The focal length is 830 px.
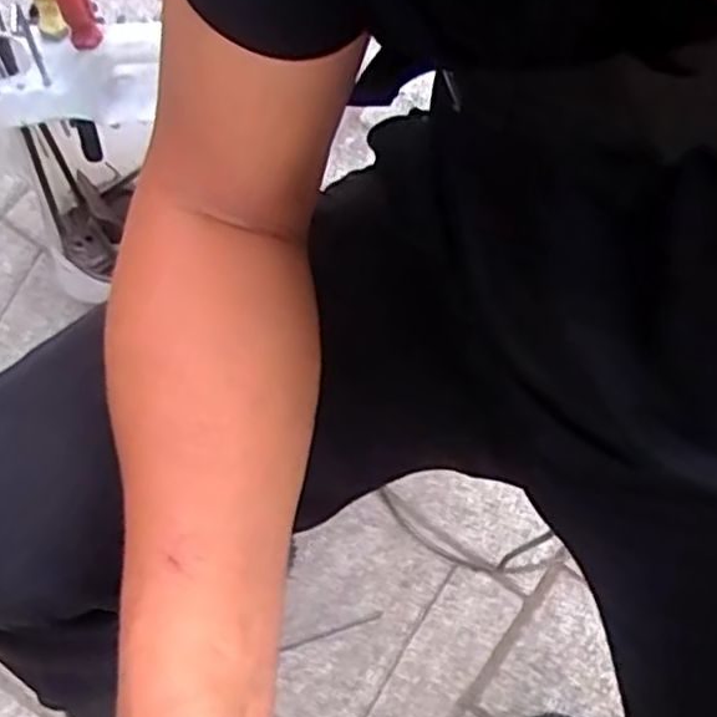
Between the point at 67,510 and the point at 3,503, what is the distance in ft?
0.096

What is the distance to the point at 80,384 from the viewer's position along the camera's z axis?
391mm

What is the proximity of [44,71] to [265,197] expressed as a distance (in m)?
0.417

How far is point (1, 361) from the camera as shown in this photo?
0.930 metres

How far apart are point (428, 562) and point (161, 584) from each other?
0.618 metres

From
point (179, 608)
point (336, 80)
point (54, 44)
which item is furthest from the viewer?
point (54, 44)

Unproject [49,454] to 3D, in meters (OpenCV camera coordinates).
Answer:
(-0.144, 0.045, 0.377)

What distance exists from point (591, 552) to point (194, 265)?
340 mm

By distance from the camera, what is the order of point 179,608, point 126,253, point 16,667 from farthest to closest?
point 16,667 → point 126,253 → point 179,608

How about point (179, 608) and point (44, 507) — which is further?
point (44, 507)

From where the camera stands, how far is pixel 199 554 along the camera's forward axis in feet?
1.015

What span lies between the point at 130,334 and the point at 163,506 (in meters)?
0.079

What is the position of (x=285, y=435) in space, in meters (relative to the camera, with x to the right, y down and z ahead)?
(-0.031, 0.033, 0.356)

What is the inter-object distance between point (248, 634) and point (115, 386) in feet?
0.395

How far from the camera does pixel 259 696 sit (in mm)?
302

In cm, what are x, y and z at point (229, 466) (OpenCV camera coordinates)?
(-5.2, 4.3, 32.9)

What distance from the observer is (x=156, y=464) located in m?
0.324

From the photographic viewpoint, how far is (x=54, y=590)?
362mm

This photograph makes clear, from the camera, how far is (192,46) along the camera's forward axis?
12.49 inches

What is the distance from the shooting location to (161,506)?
317 mm

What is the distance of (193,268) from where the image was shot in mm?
347

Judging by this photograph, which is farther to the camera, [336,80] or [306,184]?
[306,184]

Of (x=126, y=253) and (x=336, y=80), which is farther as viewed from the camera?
(x=126, y=253)
